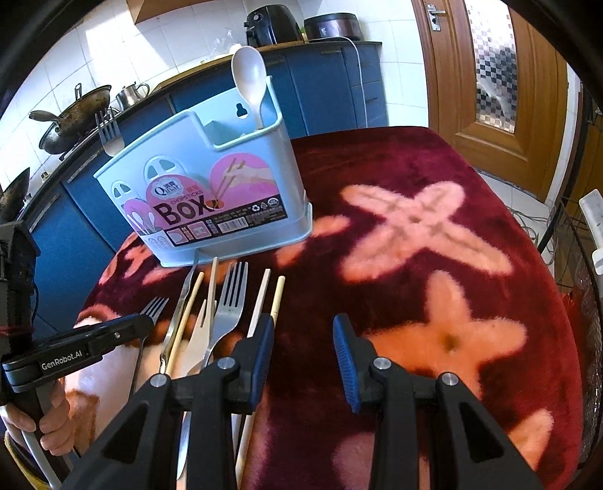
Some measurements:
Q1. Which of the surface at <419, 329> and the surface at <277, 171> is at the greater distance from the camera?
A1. the surface at <277, 171>

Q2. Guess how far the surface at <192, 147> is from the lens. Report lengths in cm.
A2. 13.5 centimeters

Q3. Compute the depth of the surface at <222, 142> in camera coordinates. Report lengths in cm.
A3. 18.8 centimeters

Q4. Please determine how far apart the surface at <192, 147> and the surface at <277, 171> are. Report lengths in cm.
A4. 6.7 centimeters

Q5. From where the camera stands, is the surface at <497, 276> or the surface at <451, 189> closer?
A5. the surface at <497, 276>

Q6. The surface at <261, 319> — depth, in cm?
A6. 11.0 centimeters

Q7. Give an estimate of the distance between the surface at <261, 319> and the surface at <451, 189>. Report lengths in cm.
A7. 22.9 centimeters

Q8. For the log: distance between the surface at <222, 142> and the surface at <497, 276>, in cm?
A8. 25.9 centimeters

